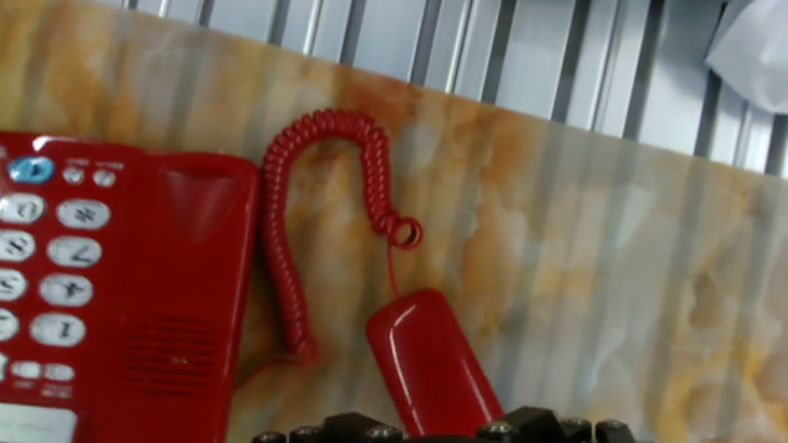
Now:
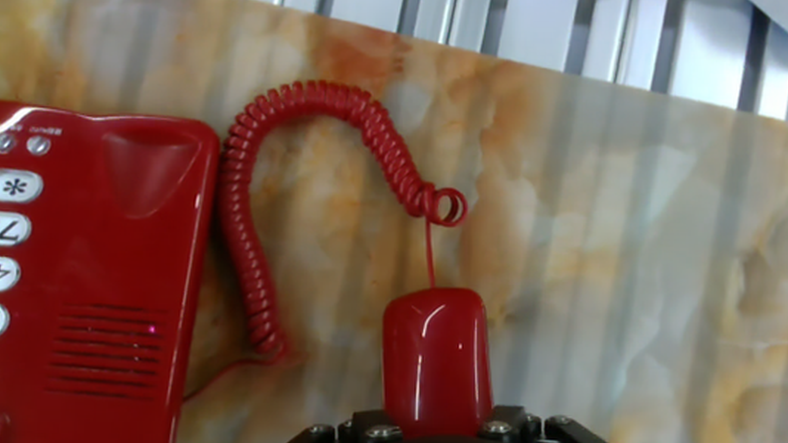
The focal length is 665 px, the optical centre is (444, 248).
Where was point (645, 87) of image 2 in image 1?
[618, 135]
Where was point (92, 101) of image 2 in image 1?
[143, 133]
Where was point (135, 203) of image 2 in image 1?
[190, 229]
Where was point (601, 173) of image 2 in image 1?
[580, 206]
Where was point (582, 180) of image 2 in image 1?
[564, 212]
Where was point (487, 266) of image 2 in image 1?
[484, 283]
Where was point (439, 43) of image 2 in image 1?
[446, 92]
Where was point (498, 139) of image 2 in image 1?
[495, 175]
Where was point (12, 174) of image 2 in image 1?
[82, 204]
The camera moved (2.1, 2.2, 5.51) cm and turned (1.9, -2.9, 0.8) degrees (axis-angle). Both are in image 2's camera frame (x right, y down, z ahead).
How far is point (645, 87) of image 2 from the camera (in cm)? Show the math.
Match in image 1: (618, 135)
Lens distortion: small
Without the rotation = (618, 135) rotated by (-1.9, 2.9, -0.8) degrees = (652, 153)
Shift in y = 153 − 87 = 66 px
Pixels from centre = 153 − 248 = -95 px
Depth = (focal length × move down − pixels from centre × move ahead) ÷ shift = (665 × 2.2 − (-95) × 5.51) ÷ 66 = (1463 − (-523.45)) ÷ 66 = 1986.45 ÷ 66 = 30.1 cm
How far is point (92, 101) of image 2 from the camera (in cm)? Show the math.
Match in image 1: (143, 133)
Lens distortion: small
Without the rotation = (143, 133) rotated by (-1.9, 2.9, -0.8) degrees = (183, 162)
Shift in x = 183 − 92 = 91 px
Pixels from centre = 183 − 444 = -261 px
Depth = (focal length × move right − pixels from centre × move ahead) ÷ shift = (665 × 2.1 − (-261) × 5.51) ÷ 91 = (1396.5 − (-1438.11)) ÷ 91 = 2834.61 ÷ 91 = 31.1 cm
